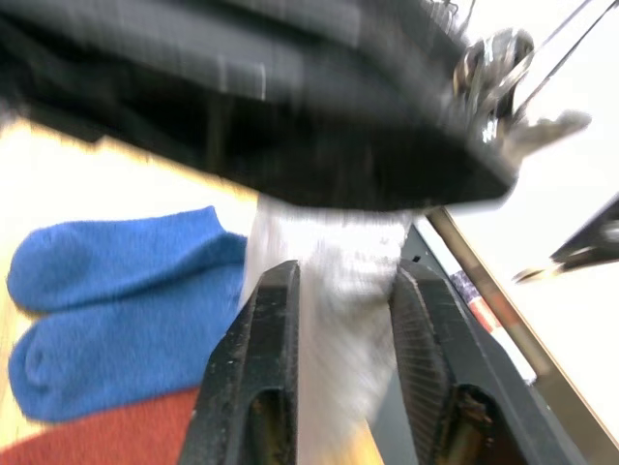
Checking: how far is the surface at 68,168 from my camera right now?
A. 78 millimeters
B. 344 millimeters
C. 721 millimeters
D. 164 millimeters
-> B
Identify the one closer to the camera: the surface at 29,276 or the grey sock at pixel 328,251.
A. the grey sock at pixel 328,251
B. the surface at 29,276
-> A
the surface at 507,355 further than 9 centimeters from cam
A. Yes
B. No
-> B
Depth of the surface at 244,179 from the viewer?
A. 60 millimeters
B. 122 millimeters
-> A
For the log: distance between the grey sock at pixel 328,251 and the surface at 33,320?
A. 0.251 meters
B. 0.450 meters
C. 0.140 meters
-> A
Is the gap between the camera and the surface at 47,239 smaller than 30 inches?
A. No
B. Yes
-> B
